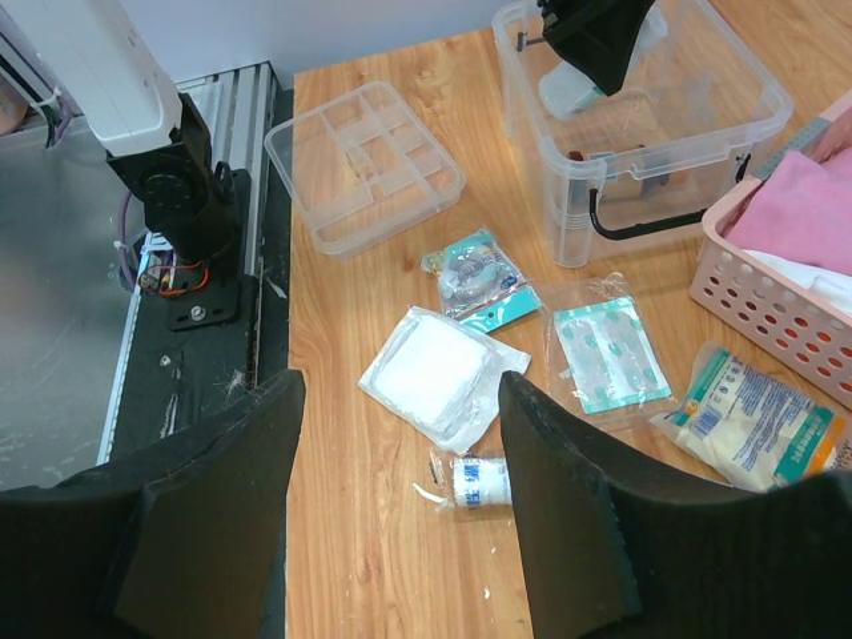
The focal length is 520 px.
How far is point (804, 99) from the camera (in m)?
0.499
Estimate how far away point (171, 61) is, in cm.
68.7
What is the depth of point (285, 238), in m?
0.543
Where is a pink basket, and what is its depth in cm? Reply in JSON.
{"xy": [770, 309], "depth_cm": 34.5}
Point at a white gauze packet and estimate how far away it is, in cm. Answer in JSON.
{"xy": [435, 372], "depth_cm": 40.3}
